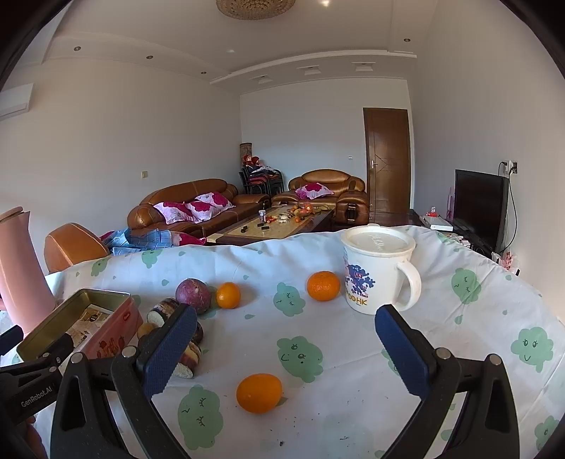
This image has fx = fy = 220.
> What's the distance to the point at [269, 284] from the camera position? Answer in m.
roughly 0.33 meters
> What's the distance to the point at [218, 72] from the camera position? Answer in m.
roughly 2.87 meters
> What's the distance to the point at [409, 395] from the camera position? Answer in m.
roughly 0.14 meters
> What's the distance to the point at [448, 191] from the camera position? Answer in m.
roughly 2.00 meters
